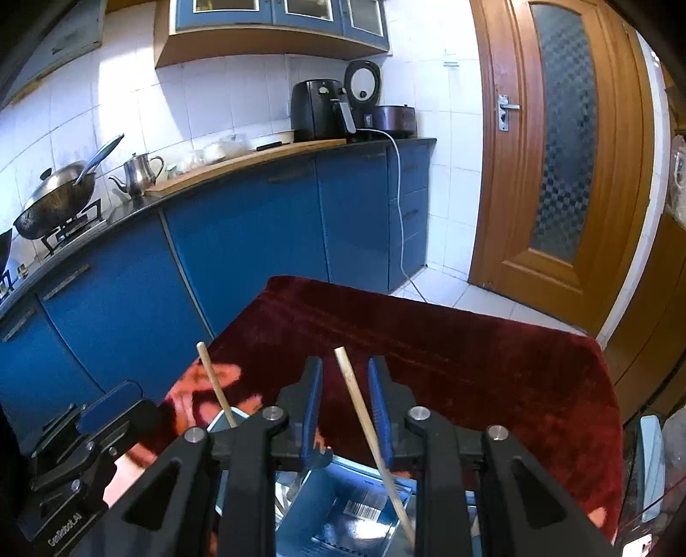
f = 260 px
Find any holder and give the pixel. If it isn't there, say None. 352,506
